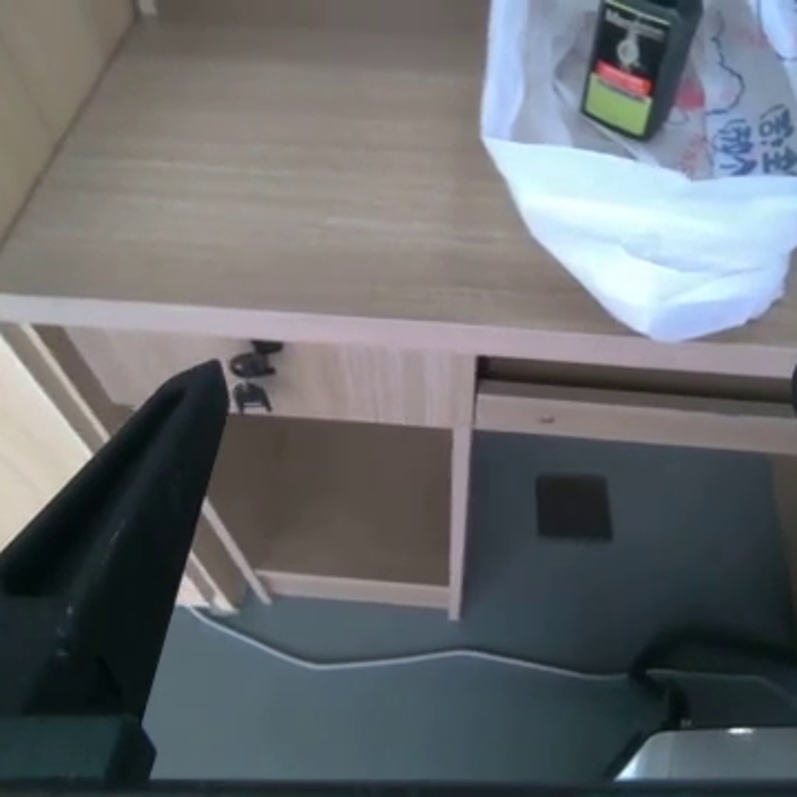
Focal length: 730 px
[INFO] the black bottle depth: 49.6 cm
